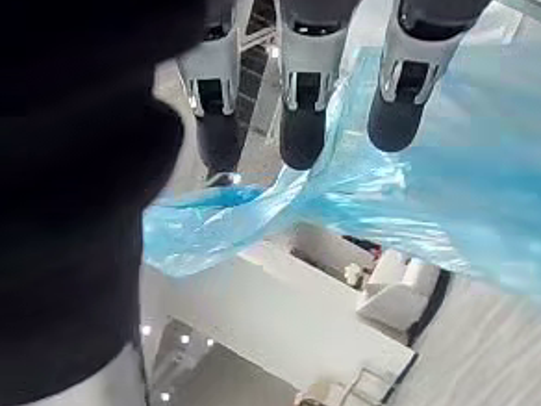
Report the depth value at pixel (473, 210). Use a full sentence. In this image, the depth of pixel (473, 210) is roughly 5.6 in.
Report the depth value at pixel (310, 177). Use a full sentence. In this image, the depth of pixel (310, 177) is roughly 7.8 in.
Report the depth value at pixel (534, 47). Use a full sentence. In this image, the depth of pixel (534, 47) is roughly 7.2 in.
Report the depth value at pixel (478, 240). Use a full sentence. In this image, the depth of pixel (478, 240) is roughly 5.7 in.
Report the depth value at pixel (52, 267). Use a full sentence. In this image, the depth of pixel (52, 267) is roughly 2.2 in.
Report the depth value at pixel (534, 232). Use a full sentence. In this image, the depth of pixel (534, 232) is roughly 5.6 in.
